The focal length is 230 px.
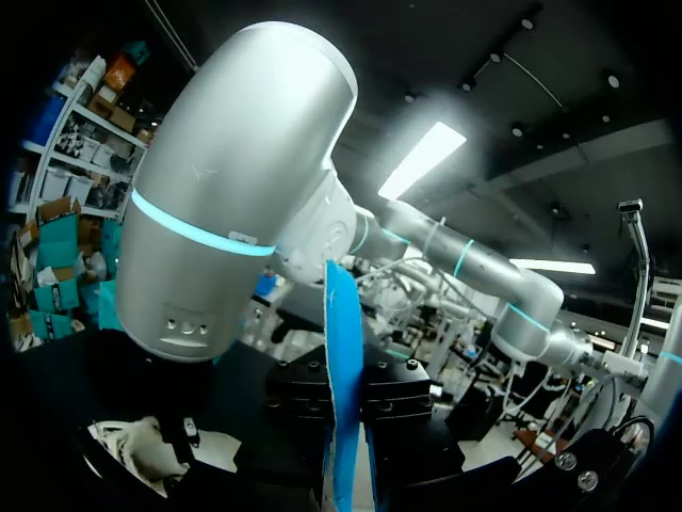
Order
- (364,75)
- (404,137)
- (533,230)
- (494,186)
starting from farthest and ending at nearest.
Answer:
1. (533,230)
2. (404,137)
3. (494,186)
4. (364,75)

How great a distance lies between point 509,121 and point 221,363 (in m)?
2.636

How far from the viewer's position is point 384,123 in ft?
7.716

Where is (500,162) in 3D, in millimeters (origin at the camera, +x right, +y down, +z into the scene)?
(1767, -1157, 1974)

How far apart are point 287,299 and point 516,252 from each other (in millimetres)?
4439

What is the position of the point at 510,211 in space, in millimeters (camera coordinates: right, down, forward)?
(2452, -766, 2668)

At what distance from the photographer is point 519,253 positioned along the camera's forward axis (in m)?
3.634

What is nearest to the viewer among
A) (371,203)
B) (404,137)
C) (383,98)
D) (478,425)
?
(478,425)

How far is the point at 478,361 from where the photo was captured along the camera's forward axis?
5.797 ft

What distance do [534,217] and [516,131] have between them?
1633 mm

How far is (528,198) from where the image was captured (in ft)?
7.240

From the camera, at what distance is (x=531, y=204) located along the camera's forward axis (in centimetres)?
224.8

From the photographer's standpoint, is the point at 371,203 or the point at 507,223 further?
the point at 371,203

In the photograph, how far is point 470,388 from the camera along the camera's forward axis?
63.35 inches

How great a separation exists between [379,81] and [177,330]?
2525 mm

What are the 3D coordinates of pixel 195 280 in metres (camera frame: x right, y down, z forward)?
(-0.061, 0.007, 0.076)

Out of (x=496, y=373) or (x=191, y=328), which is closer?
(x=191, y=328)

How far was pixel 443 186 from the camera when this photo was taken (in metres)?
3.063

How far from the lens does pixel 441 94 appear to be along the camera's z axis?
61.27 inches

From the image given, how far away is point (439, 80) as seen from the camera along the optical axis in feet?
4.616

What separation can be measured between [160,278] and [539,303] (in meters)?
0.535

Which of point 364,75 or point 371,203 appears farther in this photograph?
point 371,203

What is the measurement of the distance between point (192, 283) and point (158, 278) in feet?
0.051
